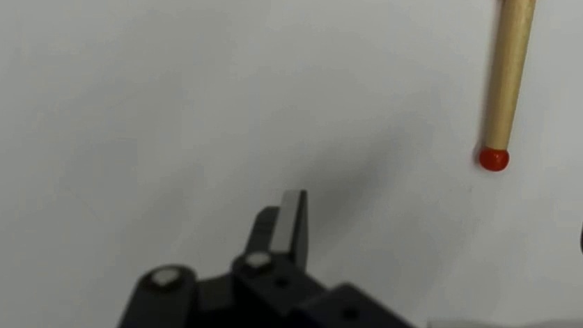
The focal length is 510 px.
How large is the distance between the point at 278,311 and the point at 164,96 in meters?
0.151

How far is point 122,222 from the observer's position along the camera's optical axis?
0.247 m

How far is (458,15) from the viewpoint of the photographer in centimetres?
23.2

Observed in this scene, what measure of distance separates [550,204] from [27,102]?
0.259 meters

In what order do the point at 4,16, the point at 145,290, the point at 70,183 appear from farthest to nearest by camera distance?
the point at 70,183, the point at 4,16, the point at 145,290

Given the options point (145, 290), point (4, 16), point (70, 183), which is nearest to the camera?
point (145, 290)

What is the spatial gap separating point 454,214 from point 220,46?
14.6 cm

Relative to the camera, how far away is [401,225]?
263 millimetres

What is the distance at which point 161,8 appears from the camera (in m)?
0.220

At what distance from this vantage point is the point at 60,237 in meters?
0.246

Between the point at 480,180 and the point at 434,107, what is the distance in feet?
0.160

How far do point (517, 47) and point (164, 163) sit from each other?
17.0 cm

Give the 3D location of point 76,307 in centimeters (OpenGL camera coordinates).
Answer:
(-10.1, -6.8, -25.7)

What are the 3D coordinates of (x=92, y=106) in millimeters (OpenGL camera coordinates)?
(-84, 25, -230)

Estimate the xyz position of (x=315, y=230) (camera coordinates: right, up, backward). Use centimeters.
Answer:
(1.3, -3.3, -25.9)

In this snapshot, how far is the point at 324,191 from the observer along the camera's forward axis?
25.3 centimetres

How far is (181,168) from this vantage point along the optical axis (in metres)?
0.242

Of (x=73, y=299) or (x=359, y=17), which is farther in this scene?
(x=73, y=299)

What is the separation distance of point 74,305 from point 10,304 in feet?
0.088

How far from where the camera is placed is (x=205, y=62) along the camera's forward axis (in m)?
0.228

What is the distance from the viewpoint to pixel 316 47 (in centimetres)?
23.1

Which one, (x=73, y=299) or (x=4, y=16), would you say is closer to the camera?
(x=4, y=16)
